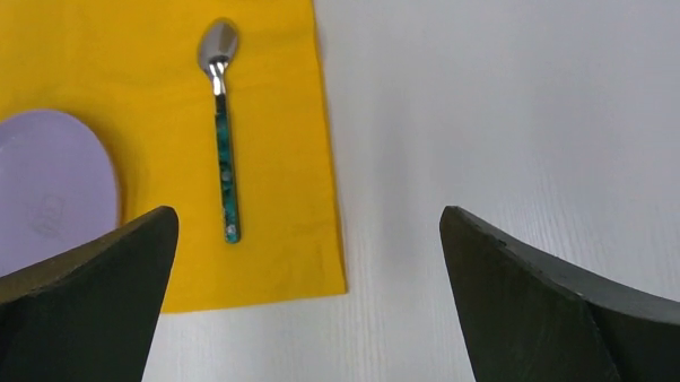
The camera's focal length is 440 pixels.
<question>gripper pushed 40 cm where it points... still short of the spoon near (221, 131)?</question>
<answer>No.</answer>
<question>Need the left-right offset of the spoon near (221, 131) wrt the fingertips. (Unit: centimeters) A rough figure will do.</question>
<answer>Left: 8 cm.</answer>
